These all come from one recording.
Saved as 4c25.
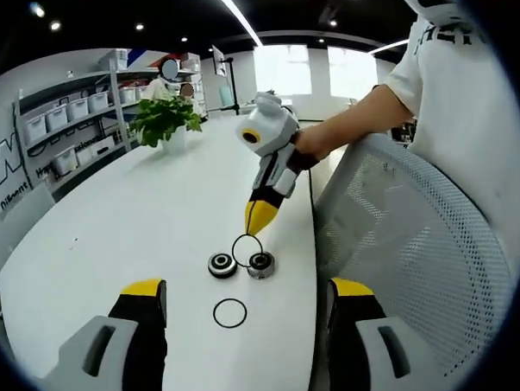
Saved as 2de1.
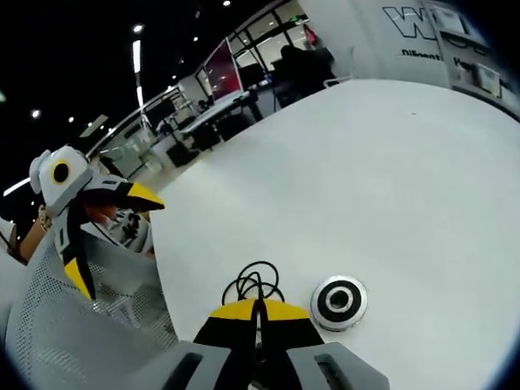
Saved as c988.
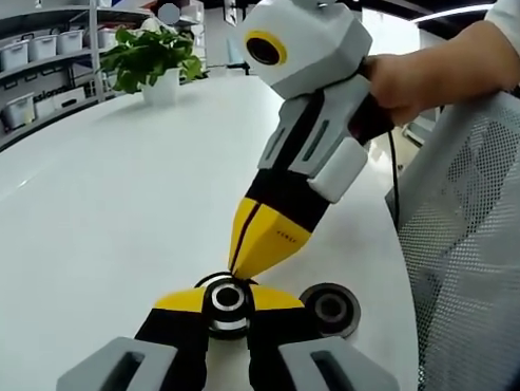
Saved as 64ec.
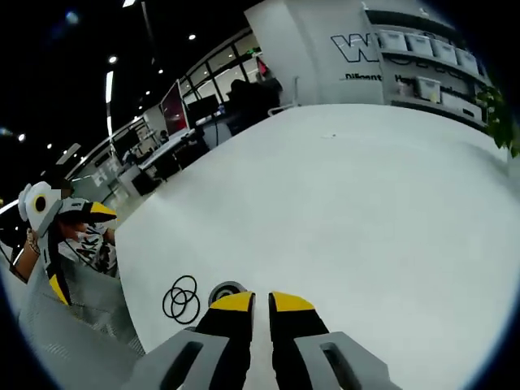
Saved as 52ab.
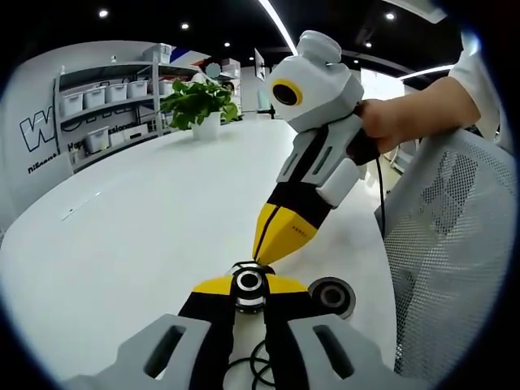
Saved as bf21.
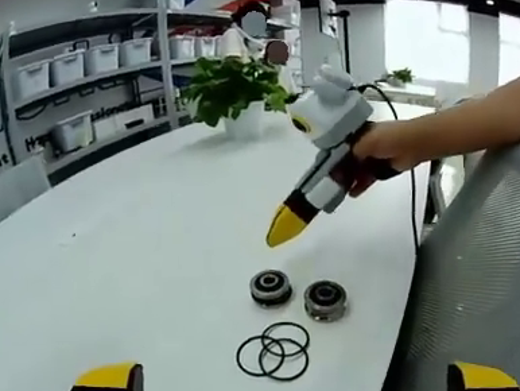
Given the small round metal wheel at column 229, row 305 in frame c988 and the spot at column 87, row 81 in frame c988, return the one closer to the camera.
The small round metal wheel at column 229, row 305 in frame c988.
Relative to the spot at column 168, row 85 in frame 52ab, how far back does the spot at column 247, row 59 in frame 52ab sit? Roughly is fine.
2211 millimeters.
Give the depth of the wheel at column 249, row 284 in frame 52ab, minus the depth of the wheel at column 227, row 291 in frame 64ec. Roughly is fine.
-25 millimeters.
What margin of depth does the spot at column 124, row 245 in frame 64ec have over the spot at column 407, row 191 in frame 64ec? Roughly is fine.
131 millimeters.
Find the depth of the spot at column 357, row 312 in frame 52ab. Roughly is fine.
102 millimeters.
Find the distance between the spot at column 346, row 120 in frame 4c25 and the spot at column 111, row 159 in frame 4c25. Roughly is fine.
2945 millimeters.
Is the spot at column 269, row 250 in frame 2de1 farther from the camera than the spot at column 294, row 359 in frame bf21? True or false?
False.
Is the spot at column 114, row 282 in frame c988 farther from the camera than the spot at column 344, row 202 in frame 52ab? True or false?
False.
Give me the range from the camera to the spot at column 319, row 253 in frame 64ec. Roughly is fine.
175 millimeters.
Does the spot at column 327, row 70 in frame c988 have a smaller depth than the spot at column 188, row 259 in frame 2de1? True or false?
True.
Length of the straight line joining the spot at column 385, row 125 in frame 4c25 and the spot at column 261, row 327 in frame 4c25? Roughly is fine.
362 millimeters.
